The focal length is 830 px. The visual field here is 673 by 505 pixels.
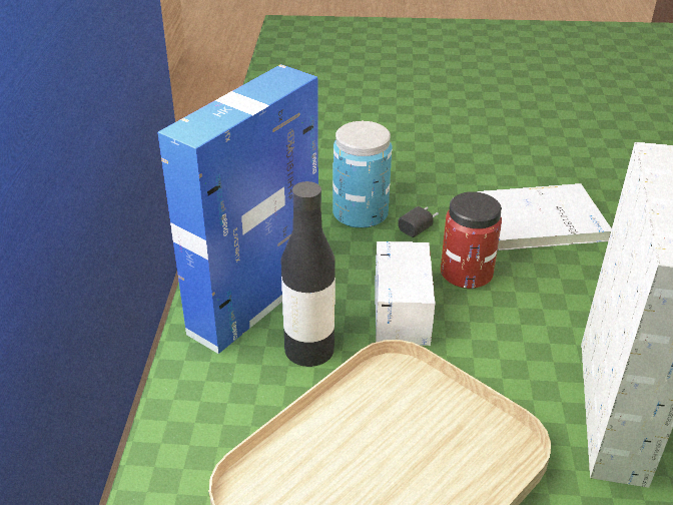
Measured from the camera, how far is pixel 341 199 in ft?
3.856

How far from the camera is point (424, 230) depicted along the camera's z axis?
119.4 centimetres

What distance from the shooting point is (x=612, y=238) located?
0.898 meters

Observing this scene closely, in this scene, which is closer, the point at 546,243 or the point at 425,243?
the point at 425,243

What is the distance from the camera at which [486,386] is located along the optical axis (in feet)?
3.044

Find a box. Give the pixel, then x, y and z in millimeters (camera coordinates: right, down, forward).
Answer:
(404, 293), at (79, 48, 979)

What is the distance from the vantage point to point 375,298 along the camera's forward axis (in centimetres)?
107.8

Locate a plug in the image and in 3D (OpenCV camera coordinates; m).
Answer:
(416, 221), at (0.111, -0.043, 1.168)

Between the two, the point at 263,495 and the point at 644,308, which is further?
the point at 263,495

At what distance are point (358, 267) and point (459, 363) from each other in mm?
213

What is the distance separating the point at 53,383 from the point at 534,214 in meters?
0.779

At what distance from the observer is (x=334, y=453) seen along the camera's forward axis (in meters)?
0.877

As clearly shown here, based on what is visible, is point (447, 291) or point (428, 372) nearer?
point (428, 372)

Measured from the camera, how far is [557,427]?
91.3 cm

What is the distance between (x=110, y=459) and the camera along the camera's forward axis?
5.265 ft

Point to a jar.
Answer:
(471, 239)

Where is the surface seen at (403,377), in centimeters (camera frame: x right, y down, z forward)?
(7.7, 14.4, 96.4)

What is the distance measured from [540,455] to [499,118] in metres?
0.729

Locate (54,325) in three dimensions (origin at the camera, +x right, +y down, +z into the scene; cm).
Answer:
(-44.2, 11.4, 128.4)

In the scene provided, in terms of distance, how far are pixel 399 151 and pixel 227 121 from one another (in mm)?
550
